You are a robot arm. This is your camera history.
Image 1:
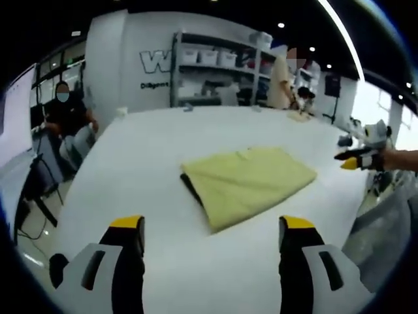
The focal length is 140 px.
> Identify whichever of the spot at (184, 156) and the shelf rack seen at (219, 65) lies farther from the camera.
The shelf rack seen at (219, 65).
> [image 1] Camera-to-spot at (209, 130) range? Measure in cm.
62.3 centimeters.
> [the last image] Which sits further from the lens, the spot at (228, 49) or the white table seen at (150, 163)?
The spot at (228, 49).
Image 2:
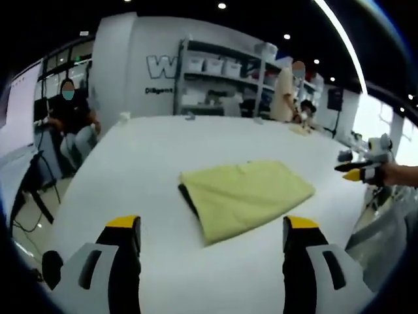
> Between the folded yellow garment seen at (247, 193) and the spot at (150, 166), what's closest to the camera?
The folded yellow garment seen at (247, 193).
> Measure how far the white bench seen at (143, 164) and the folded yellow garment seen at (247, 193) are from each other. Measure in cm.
31.4 centimeters.
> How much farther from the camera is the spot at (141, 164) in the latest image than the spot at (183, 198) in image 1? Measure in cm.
12.1 centimeters.
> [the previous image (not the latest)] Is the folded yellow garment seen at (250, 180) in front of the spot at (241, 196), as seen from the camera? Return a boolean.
False
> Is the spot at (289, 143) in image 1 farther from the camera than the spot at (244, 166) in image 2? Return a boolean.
True
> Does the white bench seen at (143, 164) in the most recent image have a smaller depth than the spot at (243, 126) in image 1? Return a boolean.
True
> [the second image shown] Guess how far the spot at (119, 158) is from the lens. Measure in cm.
40.1 centimeters.
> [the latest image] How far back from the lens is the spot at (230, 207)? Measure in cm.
28.3 centimeters.
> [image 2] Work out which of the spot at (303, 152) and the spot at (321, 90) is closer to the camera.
The spot at (303, 152).
